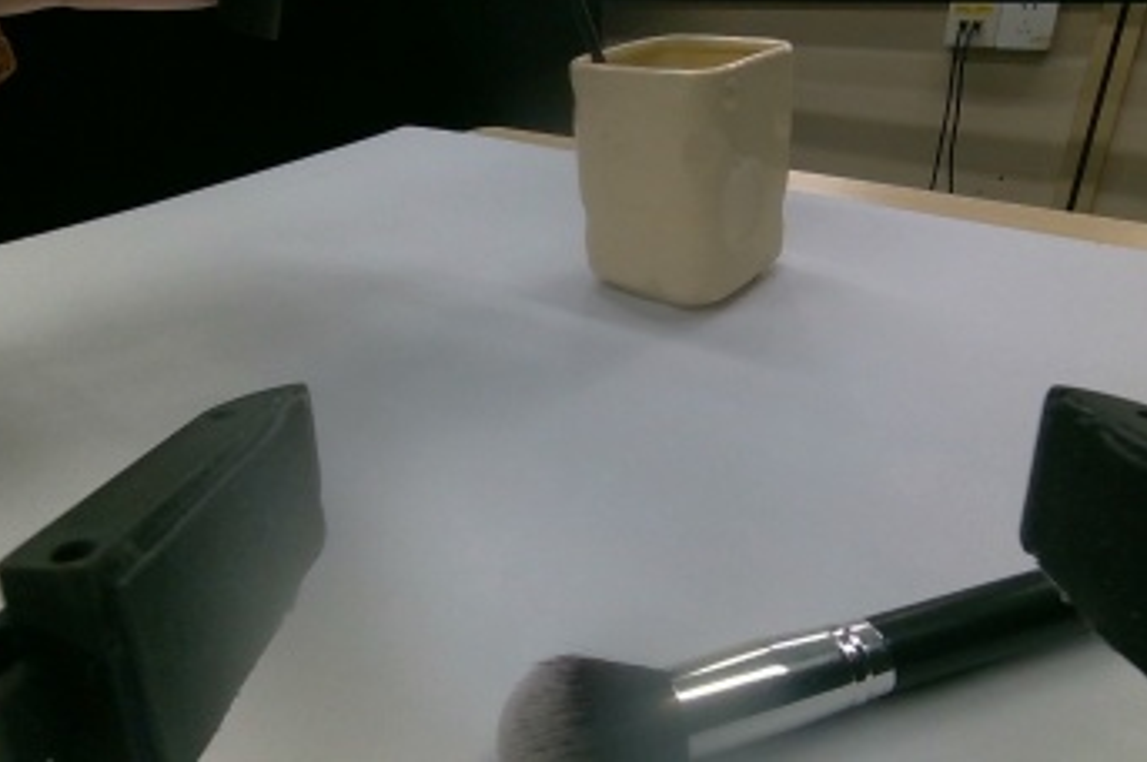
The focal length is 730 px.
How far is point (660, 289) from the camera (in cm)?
34.2
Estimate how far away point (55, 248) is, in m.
0.486
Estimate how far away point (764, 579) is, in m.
0.205
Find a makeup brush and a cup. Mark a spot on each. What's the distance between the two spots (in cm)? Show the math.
Makeup brush: at (596, 710), depth ≈ 14.7 cm
Cup: at (687, 95), depth ≈ 28.6 cm
Difference across the image ≈ 17.9 cm
Depth difference = 28.6 - 14.7 = 13.9 cm
Straight-line distance = sqrt(difference across the image^2 + depth difference^2) = sqrt(17.9^2 + 13.9^2) = 22.7 cm
